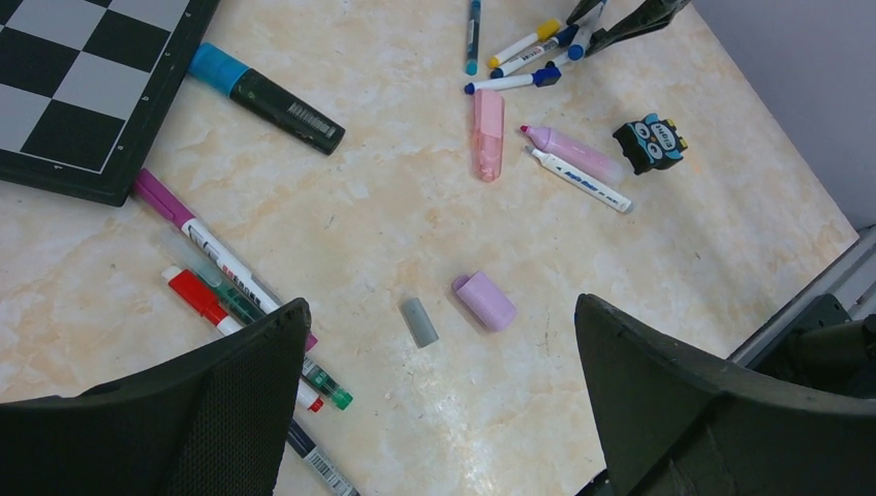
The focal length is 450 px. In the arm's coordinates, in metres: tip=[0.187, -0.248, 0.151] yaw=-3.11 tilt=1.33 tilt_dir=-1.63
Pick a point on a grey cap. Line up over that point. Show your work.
Grey cap: pixel (414, 315)
Where the gripper would land: (359, 373)
Gap right in the image ≈ 0.030 m
Gap up in the image ≈ 0.036 m
Image right, in the arm's axes = (cos(yaw), sin(yaw)) = (cos(-3.11), sin(-3.11)) = (-1.000, -0.032)
Image up, in the arm's axes = (-sin(yaw), cos(yaw)) = (0.032, -1.000)
Move = gap right × image right + gap up × image up = 0.030 × (-1.000, -0.032) + 0.036 × (0.032, -1.000) = (-0.029, -0.037) m
Goal = tip + move = (0.187, -0.248) + (-0.029, -0.037) = (0.158, -0.285) m
Distance to move = √((-0.029)² + (-0.037)²) = 0.047 m
Lined up before moving (within 0.02 m)? 0.047 ≥ 0.02, so no
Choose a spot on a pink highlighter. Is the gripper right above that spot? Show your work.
Pink highlighter: pixel (488, 98)
Where the gripper would land: (359, 373)
Gap right in the image ≈ 0.083 m
Gap up in the image ≈ 0.225 m
Image right, in the arm's axes = (cos(yaw), sin(yaw)) = (cos(-3.11), sin(-3.11)) = (-1.000, -0.032)
Image up, in the arm's axes = (-sin(yaw), cos(yaw)) = (0.032, -1.000)
Move = gap right × image right + gap up × image up = 0.083 × (-1.000, -0.032) + 0.225 × (0.032, -1.000) = (-0.076, -0.228) m
Goal = tip + move = (0.187, -0.248) + (-0.076, -0.228) = (0.111, -0.476) m
Distance to move = √((-0.076)² + (-0.228)²) = 0.240 m
Lined up (within 0.02 m)? 0.240 ≥ 0.02, so no
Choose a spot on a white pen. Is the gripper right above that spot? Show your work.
White pen: pixel (555, 164)
Where the gripper would land: (359, 373)
Gap right in the image ≈ 0.148 m
Gap up in the image ≈ 0.181 m
Image right, in the arm's axes = (cos(yaw), sin(yaw)) = (cos(-3.11), sin(-3.11)) = (-1.000, -0.032)
Image up, in the arm's axes = (-sin(yaw), cos(yaw)) = (0.032, -1.000)
Move = gap right × image right + gap up × image up = 0.148 × (-1.000, -0.032) + 0.181 × (0.032, -1.000) = (-0.142, -0.186) m
Goal = tip + move = (0.187, -0.248) + (-0.142, -0.186) = (0.045, -0.434) m
Distance to move = √((-0.142)² + (-0.186)²) = 0.234 m
Lined up (within 0.02 m)? 0.234 ≥ 0.02, so no
